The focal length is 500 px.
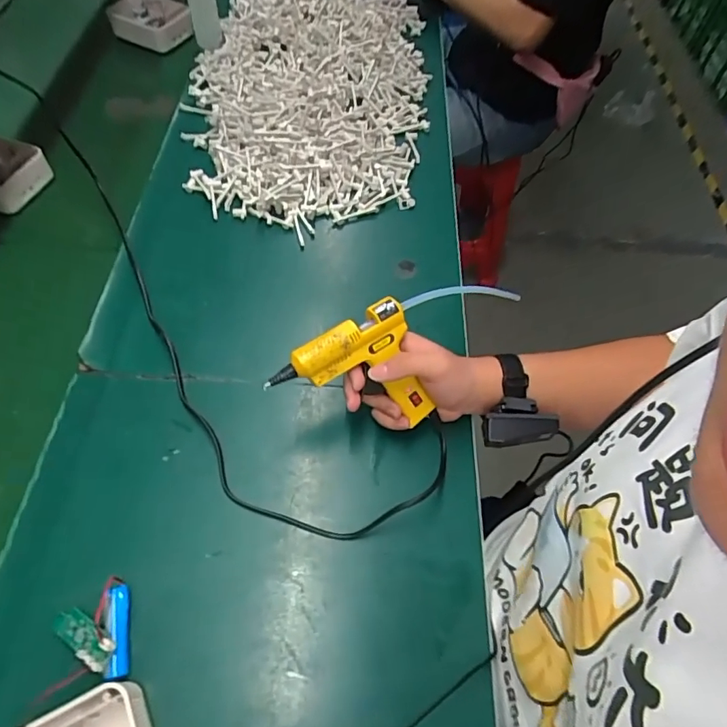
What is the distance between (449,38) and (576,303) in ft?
2.973

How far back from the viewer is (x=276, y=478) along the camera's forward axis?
0.507m

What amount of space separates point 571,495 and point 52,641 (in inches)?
17.15

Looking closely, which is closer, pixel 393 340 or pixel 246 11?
pixel 393 340

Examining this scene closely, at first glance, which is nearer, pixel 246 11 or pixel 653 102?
pixel 246 11

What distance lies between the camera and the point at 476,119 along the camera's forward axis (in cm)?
111.9

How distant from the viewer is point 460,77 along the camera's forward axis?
44.03 inches

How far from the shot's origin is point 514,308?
66.94 inches

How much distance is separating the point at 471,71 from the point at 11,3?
0.999 metres

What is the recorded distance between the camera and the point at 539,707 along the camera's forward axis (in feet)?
1.249

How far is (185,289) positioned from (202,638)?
0.393 metres

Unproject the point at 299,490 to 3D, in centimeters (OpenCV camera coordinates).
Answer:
(-6.4, 12.6, 49.4)

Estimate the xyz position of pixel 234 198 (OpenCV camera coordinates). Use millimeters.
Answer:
(-179, -229, 692)

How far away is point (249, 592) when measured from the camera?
0.450m

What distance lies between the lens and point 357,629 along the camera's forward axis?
1.440 ft

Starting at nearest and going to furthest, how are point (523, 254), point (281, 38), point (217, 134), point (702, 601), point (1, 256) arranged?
1. point (702, 601)
2. point (1, 256)
3. point (217, 134)
4. point (281, 38)
5. point (523, 254)

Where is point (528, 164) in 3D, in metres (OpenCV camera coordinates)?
(0.431, -0.522, 1.305)

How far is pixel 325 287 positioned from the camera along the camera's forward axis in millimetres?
663

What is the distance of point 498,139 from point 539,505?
971mm

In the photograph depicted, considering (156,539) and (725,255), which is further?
(725,255)

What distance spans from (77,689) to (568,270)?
1.706 metres

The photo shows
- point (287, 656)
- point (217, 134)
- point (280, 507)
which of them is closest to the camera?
point (287, 656)

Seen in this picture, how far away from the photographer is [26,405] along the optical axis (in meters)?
0.635
